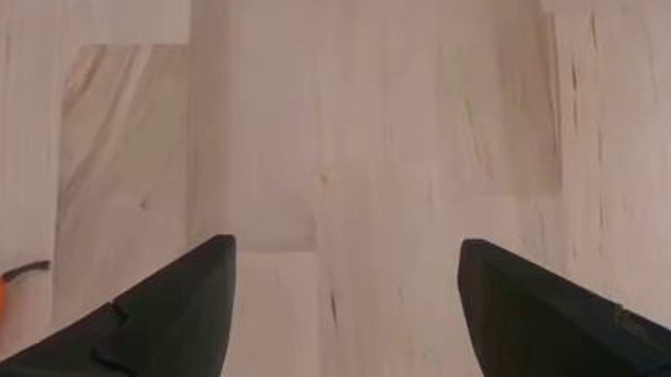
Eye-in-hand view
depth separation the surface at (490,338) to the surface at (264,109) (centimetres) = 10.7
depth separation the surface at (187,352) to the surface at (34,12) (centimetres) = 12.3
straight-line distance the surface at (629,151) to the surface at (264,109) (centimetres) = 14.0
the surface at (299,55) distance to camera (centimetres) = 20.7
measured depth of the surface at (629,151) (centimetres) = 21.5
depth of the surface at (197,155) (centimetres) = 19.8
